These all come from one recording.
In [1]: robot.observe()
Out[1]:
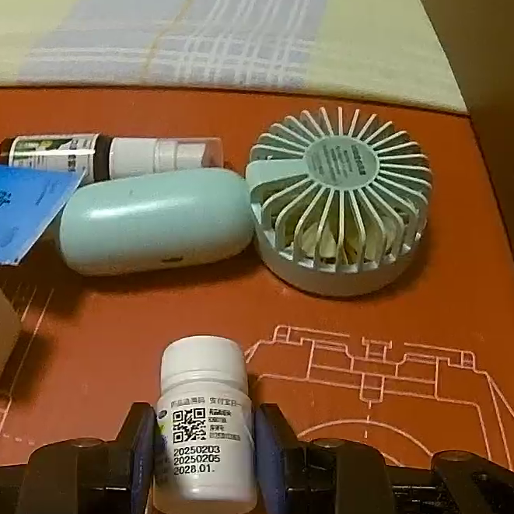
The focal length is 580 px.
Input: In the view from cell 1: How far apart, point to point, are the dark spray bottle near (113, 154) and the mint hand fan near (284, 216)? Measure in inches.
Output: Looks like 3.0 in.
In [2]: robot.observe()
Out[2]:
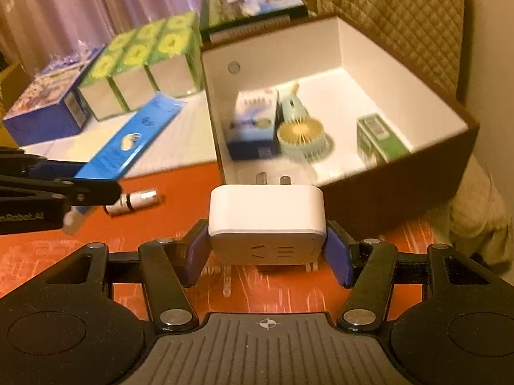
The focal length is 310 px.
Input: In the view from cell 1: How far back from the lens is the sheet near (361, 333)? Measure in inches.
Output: It's about 7.2 in away.
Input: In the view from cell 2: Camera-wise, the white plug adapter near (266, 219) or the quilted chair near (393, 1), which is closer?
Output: The closer one is the white plug adapter.
